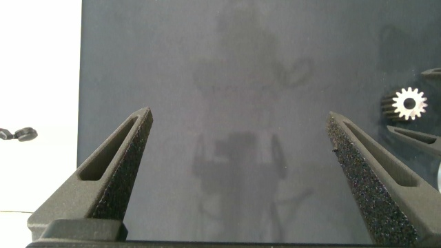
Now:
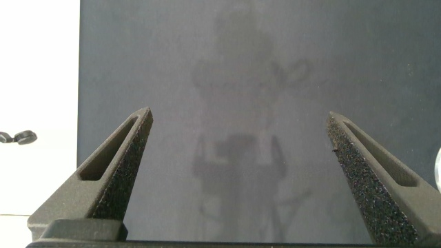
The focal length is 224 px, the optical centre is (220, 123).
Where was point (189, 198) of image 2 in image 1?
[190, 201]
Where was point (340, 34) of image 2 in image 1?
[344, 38]
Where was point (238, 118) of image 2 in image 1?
[240, 121]
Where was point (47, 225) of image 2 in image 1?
on the gripper
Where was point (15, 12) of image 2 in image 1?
[16, 11]
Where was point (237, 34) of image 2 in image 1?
[240, 37]
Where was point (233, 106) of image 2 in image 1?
[235, 109]
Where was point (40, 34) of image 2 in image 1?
[41, 33]
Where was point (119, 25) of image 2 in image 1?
[121, 25]
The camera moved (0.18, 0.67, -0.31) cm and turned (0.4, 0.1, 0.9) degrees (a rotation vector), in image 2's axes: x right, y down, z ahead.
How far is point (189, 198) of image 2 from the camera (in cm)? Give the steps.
Match in image 1: (190, 201)
Lens distortion: small
Without the rotation = (190, 201) rotated by (-0.4, -0.1, -0.9) degrees = (191, 203)
Shift in y = 203 − 198 = 5 px, too small to triangulate
Depth ≈ 34.0 cm
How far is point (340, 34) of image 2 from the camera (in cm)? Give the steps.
Match in image 1: (344, 38)
Lens distortion: small
Without the rotation = (344, 38) rotated by (-0.4, -0.1, -0.9) degrees = (342, 38)
Shift in y = 38 − 34 = 4 px, too small to triangulate
Depth ≈ 32.9 cm
